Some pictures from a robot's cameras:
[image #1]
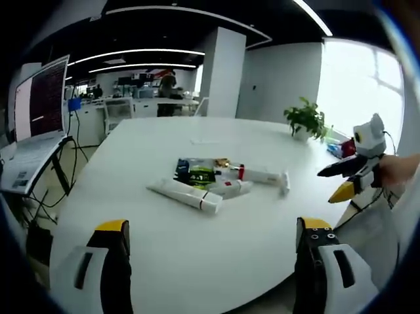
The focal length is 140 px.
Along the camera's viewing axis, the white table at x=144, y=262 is 153 millimetres out.
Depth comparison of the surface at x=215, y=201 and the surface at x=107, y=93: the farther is the surface at x=107, y=93.
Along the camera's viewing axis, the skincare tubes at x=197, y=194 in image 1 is 288 millimetres out.
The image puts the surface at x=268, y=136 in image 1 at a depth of 891 millimetres.
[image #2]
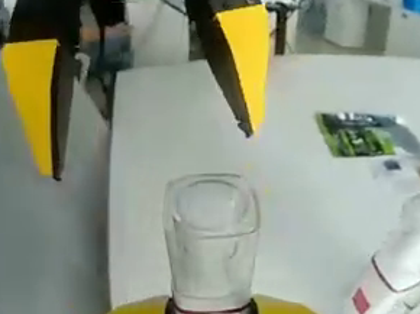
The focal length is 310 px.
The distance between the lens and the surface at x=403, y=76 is 629 millimetres.
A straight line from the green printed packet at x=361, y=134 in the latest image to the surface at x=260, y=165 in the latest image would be 172 millimetres long.
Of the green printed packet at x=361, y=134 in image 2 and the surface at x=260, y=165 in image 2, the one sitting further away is the green printed packet at x=361, y=134 in image 2.
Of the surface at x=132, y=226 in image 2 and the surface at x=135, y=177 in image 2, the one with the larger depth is the surface at x=135, y=177 in image 2.
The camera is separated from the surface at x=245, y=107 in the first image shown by 3616 millimetres.
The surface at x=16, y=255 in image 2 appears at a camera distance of 215 millimetres.
